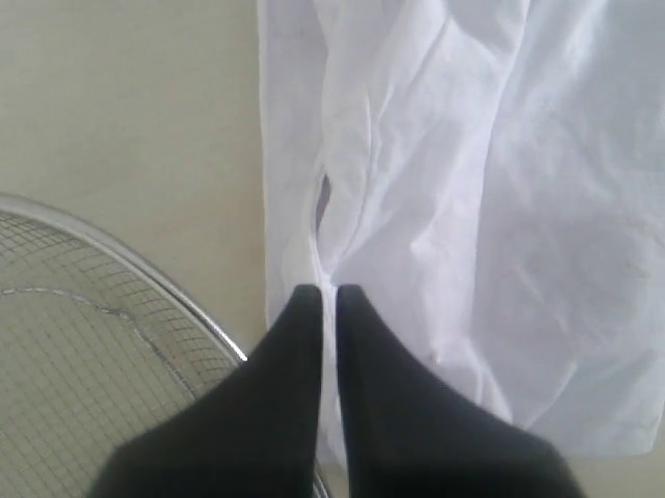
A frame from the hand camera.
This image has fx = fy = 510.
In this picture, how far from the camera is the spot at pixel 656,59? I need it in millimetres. About 283 millimetres.
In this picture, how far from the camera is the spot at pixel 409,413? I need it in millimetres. About 71 millimetres.
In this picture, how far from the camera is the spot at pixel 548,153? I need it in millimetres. About 278 millimetres.
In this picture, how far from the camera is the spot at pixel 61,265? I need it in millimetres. About 257 millimetres.
